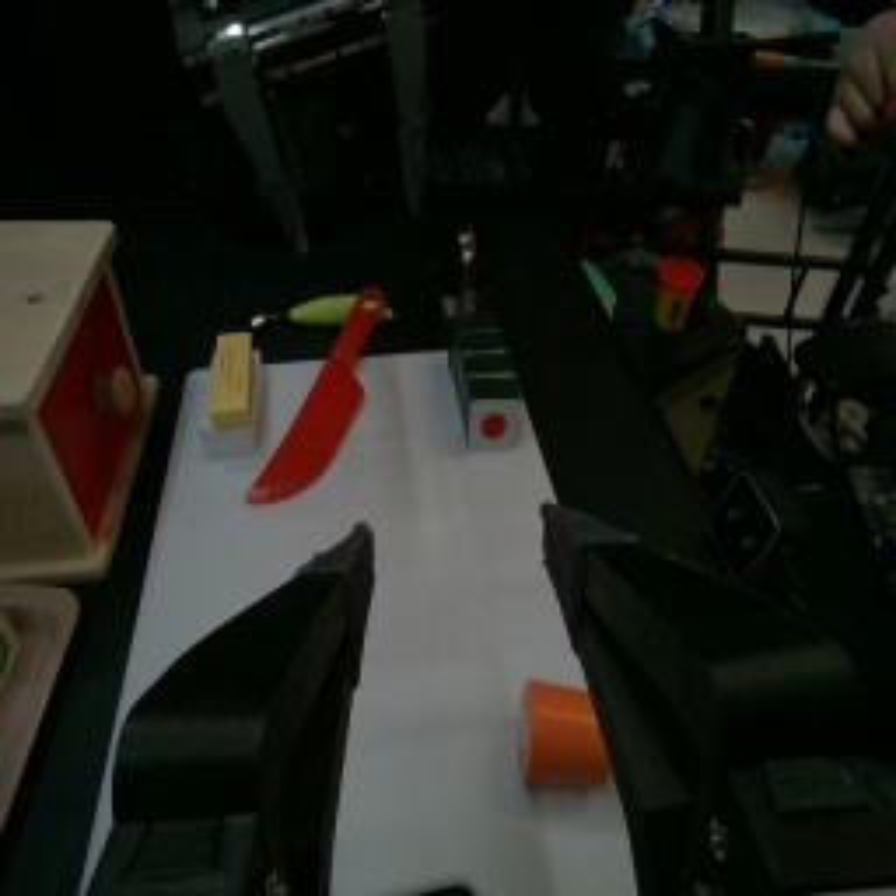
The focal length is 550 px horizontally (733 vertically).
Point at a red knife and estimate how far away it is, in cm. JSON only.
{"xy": [309, 446], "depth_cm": 40.5}
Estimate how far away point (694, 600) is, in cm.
8.9
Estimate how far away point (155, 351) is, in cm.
46.9
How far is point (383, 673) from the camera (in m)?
0.31
